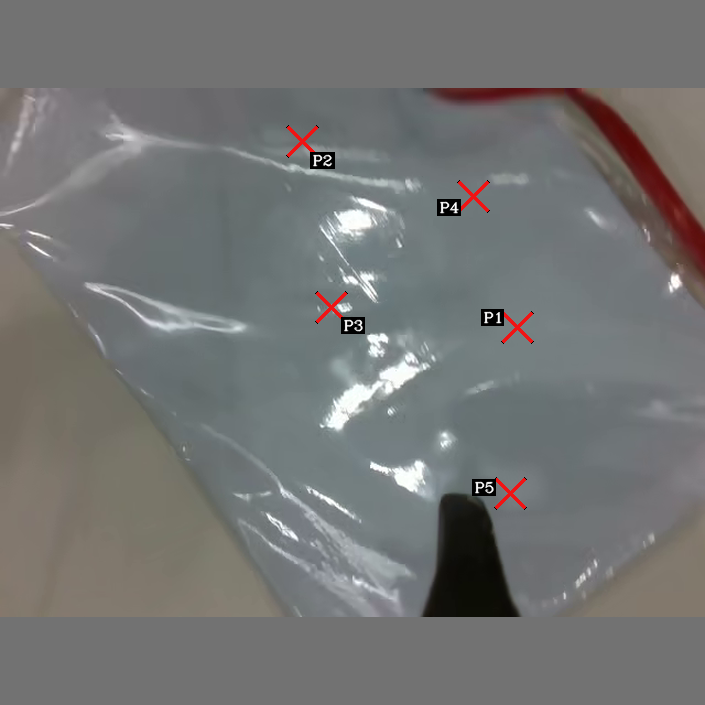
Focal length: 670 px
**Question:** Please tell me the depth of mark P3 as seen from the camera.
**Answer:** about 31.1 cm

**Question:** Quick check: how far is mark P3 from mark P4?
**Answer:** about 8.3 cm

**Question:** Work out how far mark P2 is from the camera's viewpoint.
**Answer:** about 32.2 cm

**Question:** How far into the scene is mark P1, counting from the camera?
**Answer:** about 29.8 cm

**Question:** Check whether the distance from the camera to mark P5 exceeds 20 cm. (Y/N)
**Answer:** Y

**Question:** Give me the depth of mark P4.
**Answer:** about 30.8 cm

